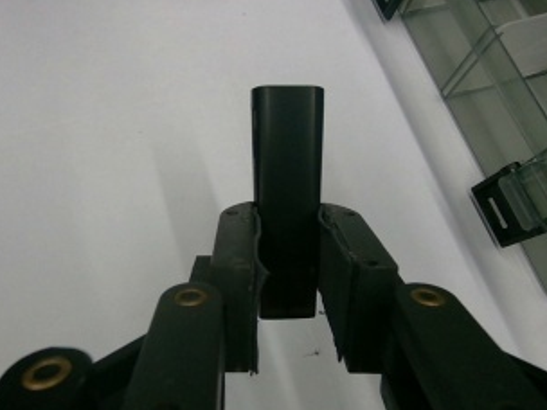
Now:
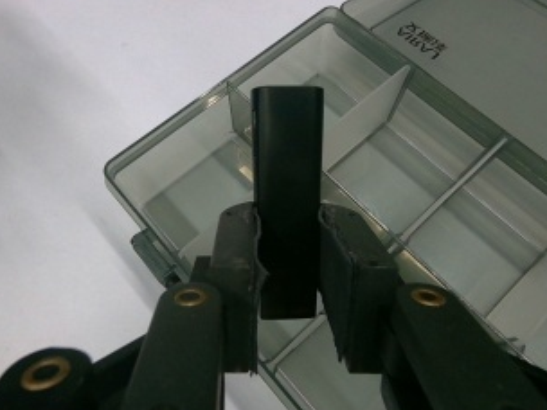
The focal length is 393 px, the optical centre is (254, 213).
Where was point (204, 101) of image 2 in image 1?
out of view
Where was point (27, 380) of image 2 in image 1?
on the gripper
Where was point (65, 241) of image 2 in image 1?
out of view
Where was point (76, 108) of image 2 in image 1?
out of view
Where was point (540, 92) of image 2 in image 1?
out of view
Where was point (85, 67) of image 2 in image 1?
out of view
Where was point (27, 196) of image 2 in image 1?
out of view
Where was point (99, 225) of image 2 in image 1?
out of view
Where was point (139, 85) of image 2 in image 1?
out of view
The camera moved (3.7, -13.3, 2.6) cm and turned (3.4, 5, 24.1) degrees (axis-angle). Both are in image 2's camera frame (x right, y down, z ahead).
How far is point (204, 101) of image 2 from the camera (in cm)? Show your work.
Match in image 1: out of view, so can't triangulate
Depth by eye ≈ 16.6 cm
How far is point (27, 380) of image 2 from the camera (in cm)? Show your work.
Match in image 1: it moves with the camera, so can't triangulate
Depth by eye ≈ 5.6 cm
